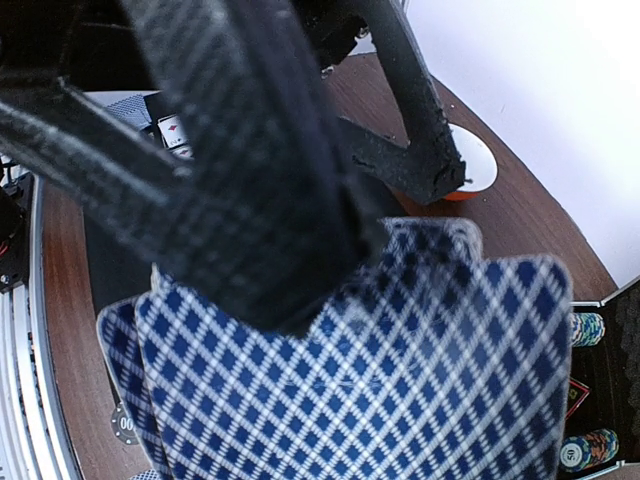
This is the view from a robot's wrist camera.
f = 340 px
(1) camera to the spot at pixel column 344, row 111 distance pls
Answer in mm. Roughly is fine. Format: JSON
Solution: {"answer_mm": 493}
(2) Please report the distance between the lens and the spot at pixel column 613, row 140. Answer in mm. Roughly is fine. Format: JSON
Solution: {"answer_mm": 328}
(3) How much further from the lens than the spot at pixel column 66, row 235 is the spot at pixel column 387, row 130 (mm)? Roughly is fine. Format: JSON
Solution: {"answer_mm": 130}
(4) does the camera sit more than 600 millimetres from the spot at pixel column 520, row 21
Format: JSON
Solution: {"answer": false}
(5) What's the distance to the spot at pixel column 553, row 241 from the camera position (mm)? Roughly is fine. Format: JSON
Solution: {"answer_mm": 400}
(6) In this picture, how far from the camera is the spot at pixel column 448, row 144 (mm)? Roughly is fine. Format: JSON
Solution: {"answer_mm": 87}
